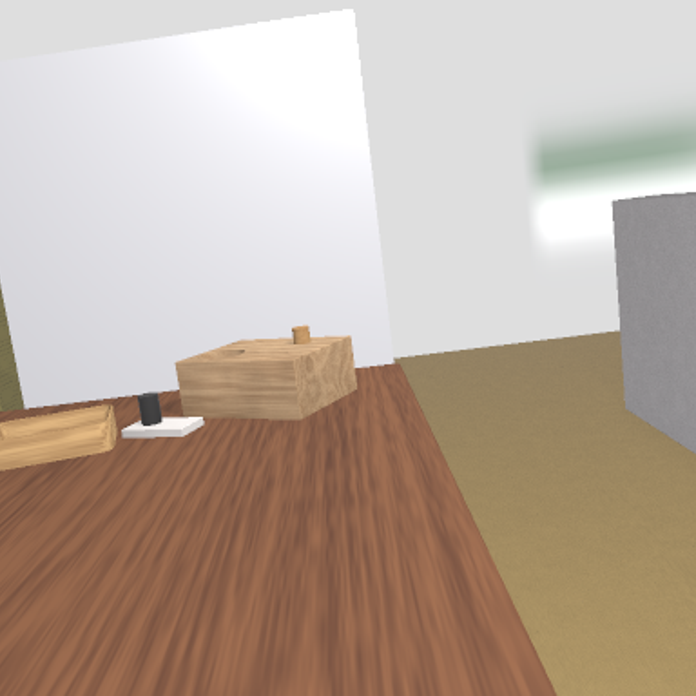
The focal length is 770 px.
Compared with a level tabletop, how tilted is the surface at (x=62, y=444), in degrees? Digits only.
90
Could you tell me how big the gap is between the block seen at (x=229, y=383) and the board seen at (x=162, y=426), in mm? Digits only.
25
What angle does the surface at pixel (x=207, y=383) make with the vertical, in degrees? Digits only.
0
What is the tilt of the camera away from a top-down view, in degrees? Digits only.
80
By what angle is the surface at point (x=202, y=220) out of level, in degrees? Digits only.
90
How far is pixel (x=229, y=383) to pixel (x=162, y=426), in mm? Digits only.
83
